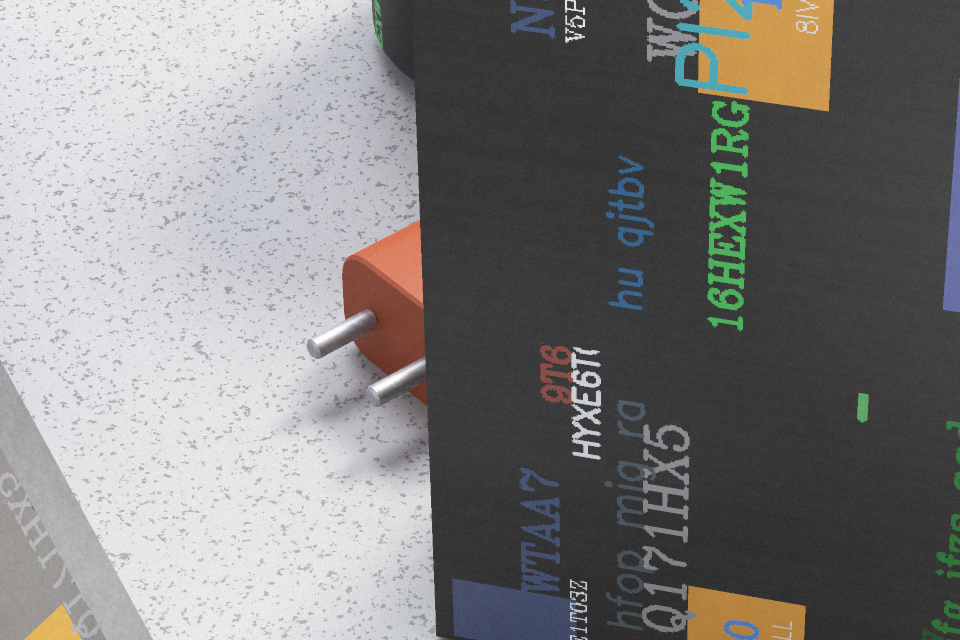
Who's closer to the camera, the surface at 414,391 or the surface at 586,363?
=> the surface at 586,363
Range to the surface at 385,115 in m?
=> approximately 0.831 m
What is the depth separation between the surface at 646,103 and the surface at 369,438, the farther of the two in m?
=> approximately 0.135 m
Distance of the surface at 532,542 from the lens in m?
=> approximately 0.682 m
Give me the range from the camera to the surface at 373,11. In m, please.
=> approximately 0.844 m
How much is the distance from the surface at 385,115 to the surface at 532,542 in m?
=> approximately 0.174 m
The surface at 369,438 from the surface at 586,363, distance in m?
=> approximately 0.106 m
